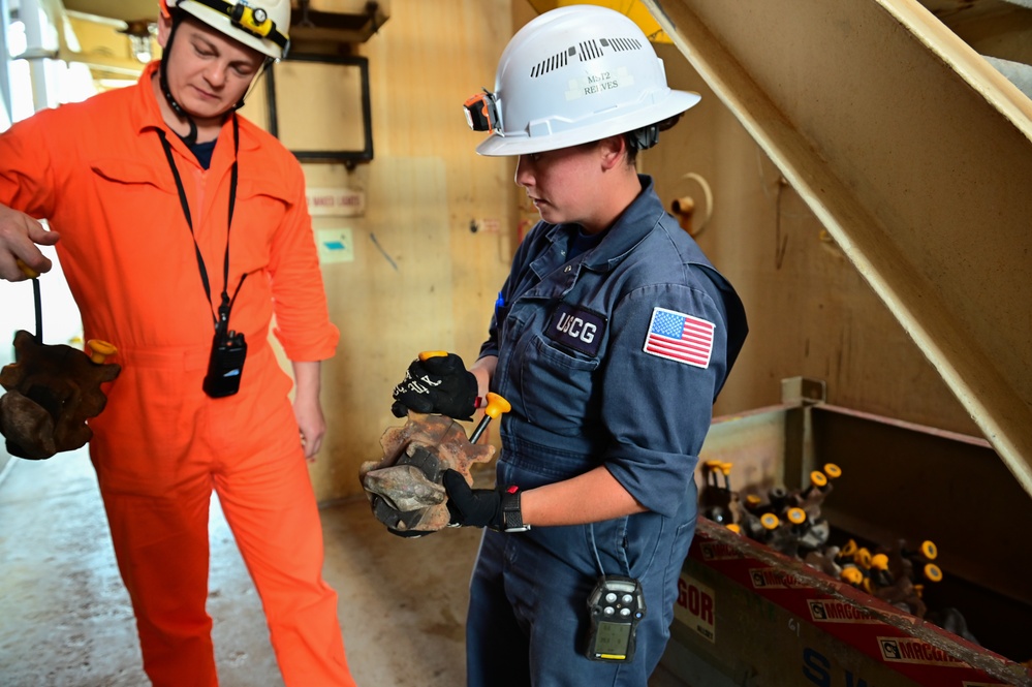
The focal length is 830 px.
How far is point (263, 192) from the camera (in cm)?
162.6
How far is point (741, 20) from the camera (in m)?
1.134
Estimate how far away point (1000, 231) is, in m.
0.873
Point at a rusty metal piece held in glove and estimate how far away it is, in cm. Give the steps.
Pixel: (418, 472)
Edges: (381, 522), (456, 423)
Size in the image = sqrt((456 - 381)^2 + (522 - 423)^2) = 124 px
Actual size ≈ 16.3 cm
Distance = focal length * actual size / size in the image = 830 * 16.3 / 124 = 109.1 cm
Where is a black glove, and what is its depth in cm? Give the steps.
Pixel: (437, 388)
Edges: (394, 392), (475, 384)
Size in the image = sqrt((475 - 394)^2 + (392 - 384)^2) = 81 px
Actual size ≈ 11.9 cm
Distance = focal length * actual size / size in the image = 830 * 11.9 / 81 = 121.9 cm
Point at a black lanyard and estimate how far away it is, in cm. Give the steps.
Pixel: (186, 212)
Edges: (223, 332), (233, 113)
Size in the image = sqrt((233 - 223)^2 + (332 - 113)^2) = 219 px
Actual size ≈ 41.1 cm
Distance = focal length * actual size / size in the image = 830 * 41.1 / 219 = 155.8 cm
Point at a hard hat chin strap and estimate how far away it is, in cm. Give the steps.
Pixel: (165, 82)
Edges: (172, 13), (187, 143)
Size in the image = sqrt((187 - 172)^2 + (143 - 13)^2) = 131 px
Actual size ≈ 23.9 cm
Distance = focal length * actual size / size in the image = 830 * 23.9 / 131 = 151.4 cm
